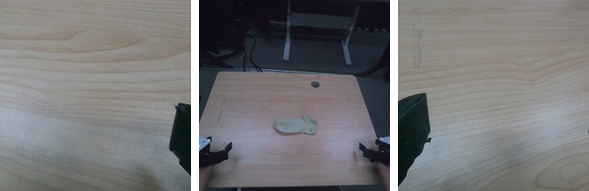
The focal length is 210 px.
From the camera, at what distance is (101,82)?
0.153 metres

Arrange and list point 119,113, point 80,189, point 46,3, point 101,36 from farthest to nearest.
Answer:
point 46,3 > point 101,36 > point 119,113 > point 80,189

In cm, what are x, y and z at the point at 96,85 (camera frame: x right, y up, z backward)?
(0.0, 0.7, -15.2)

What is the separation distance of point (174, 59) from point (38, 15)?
12.4 centimetres

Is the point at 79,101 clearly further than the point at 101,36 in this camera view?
No

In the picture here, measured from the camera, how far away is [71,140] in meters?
0.126

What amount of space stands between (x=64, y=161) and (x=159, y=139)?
0.186ft

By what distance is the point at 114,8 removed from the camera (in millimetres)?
205

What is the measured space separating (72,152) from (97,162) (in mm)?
15

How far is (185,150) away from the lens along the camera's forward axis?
9.0 cm

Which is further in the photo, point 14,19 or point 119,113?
point 14,19

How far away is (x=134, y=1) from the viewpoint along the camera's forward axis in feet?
0.693

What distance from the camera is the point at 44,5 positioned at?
20.7cm

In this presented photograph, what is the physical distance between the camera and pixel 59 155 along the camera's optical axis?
0.121 metres

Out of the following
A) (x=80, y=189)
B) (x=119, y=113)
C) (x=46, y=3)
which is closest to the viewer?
(x=80, y=189)

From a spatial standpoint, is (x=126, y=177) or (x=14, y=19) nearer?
(x=126, y=177)

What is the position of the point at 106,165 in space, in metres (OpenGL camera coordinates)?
(0.006, -0.039, -0.119)

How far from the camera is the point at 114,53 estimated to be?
0.170m

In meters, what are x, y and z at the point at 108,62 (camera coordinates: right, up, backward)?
(0.009, 0.025, -0.165)

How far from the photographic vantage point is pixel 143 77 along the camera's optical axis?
0.157 m

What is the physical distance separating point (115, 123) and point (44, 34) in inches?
3.95

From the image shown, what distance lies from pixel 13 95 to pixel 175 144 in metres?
0.104

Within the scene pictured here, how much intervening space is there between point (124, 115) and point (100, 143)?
2.5 centimetres
